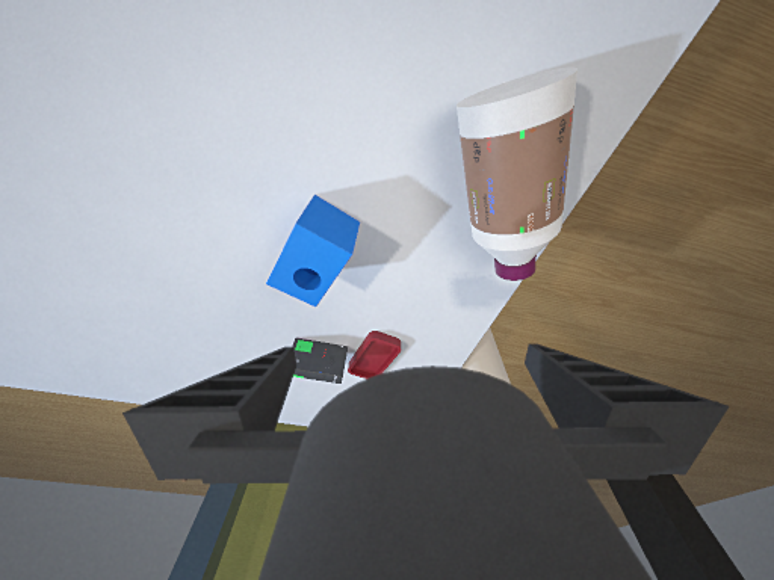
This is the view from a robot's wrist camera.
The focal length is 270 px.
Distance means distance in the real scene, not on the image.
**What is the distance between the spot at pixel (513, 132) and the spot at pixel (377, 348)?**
0.254 m

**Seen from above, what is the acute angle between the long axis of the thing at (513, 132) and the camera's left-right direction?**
73°

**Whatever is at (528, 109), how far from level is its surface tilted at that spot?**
4°

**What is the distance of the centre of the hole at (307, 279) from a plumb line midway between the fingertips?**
0.076 m

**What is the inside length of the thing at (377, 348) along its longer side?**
0.072 m

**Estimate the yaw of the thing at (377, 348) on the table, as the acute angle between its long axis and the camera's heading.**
25°

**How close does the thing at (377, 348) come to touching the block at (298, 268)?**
0.093 m

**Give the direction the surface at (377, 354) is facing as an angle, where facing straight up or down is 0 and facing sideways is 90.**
0°

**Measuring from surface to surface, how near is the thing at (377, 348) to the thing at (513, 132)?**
0.141 m

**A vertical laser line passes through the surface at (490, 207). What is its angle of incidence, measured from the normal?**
44°

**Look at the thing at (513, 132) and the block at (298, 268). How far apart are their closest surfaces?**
0.084 m

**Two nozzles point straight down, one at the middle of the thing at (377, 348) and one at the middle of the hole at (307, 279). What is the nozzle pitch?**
0.159 m

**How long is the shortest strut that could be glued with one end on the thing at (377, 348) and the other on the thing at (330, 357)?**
0.009 m

